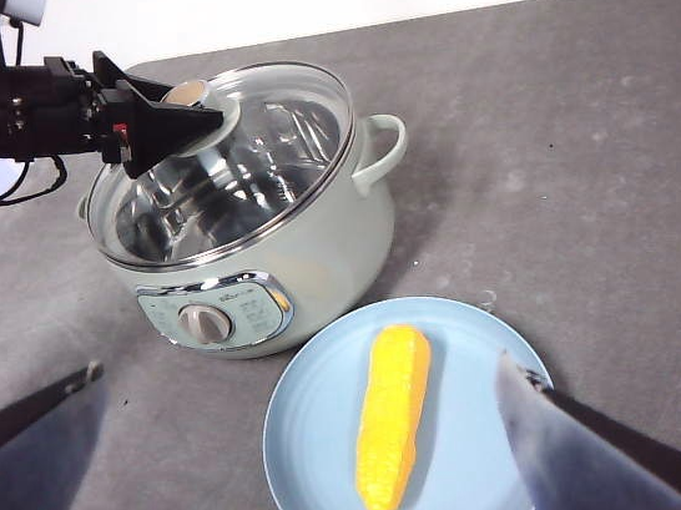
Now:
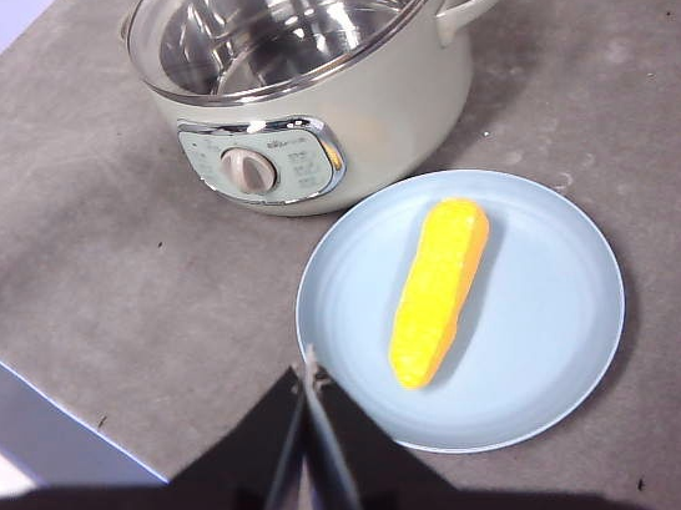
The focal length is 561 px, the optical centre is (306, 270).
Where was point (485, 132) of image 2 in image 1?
[415, 262]
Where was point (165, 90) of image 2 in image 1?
[123, 261]
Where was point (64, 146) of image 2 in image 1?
[27, 317]
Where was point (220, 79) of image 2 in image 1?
[172, 243]
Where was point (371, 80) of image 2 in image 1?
[304, 234]
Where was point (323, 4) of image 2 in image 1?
[259, 168]
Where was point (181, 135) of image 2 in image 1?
[140, 298]
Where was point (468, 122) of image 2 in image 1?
[398, 254]
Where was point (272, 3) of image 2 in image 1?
[212, 172]
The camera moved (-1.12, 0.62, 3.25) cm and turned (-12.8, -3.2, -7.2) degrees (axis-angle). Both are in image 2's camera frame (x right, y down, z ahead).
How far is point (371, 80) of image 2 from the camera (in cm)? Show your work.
Same point in image 1: (304, 234)
Lens distortion: small
Without the rotation = (304, 234) rotated by (12.8, 3.2, 7.2) degrees = (349, 106)
Disparity in y = 106 - 80 = 26 px
Pixels from centre = 106 - 270 = -164 px
Depth = (focal length · move down - pixels from centre · move ahead) / disparity = (561 · 0.62 - (-164) · 3.25) / 26 = (347.82 - (-533)) / 26 = 880.82 / 26 = 33.9 cm
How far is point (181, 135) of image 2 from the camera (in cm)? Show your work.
Same point in image 1: (140, 298)
Lens distortion: small
Without the rotation = (140, 298) rotated by (12.8, 3.2, 7.2) degrees = (177, 153)
Disparity in y = 153 - 135 = 18 px
Pixels from centre = 153 - 270 = -117 px
Depth = (focal length · move down - pixels from centre · move ahead) / disparity = (561 · 0.62 - (-117) · 3.25) / 18 = (347.82 - (-380.25)) / 18 = 728.07 / 18 = 40.4 cm
